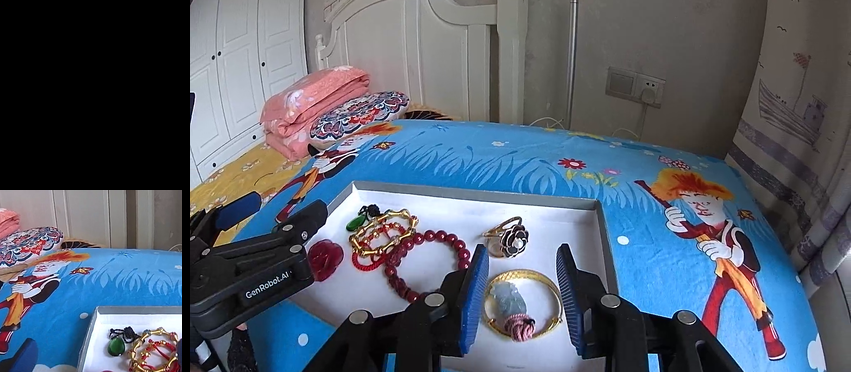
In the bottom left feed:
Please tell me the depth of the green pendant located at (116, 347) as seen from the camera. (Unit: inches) 8.1 inches
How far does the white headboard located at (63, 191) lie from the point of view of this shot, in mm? 878 millimetres
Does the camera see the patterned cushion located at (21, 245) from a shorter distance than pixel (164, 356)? no
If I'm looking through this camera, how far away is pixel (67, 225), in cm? 96.5 centimetres
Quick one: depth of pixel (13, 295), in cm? 34.4 centimetres
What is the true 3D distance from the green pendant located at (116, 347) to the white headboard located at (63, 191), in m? 0.880 metres
